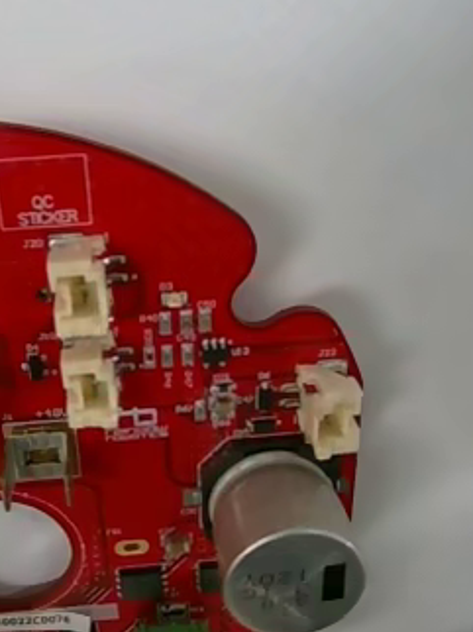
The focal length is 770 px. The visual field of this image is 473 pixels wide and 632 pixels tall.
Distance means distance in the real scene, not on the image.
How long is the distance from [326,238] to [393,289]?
0.44 inches

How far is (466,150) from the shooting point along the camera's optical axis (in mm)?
98

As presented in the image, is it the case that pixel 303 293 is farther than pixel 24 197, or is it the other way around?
pixel 303 293

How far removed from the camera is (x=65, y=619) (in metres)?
0.101

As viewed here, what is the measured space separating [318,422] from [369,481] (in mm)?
24

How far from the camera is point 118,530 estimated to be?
0.316 ft

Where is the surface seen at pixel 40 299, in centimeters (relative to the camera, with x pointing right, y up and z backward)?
(-2.1, 0.2, -8.1)

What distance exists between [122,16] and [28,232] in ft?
0.092

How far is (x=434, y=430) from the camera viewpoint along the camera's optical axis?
10.7 centimetres

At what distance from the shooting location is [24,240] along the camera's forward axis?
0.258ft

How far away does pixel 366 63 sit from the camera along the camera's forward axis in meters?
0.094

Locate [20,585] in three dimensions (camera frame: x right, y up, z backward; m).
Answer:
(-0.029, -0.037, -0.100)

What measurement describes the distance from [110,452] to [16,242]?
0.028 m

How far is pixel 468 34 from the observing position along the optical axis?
0.311 feet

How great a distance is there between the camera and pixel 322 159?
3.77 inches

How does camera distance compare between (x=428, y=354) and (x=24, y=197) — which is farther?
(x=428, y=354)

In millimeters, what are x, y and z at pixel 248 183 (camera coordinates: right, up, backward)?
(1, 16, -95)

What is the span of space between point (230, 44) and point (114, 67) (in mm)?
13

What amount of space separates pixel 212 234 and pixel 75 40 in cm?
2.8

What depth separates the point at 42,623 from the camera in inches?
3.96

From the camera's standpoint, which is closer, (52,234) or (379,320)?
(52,234)
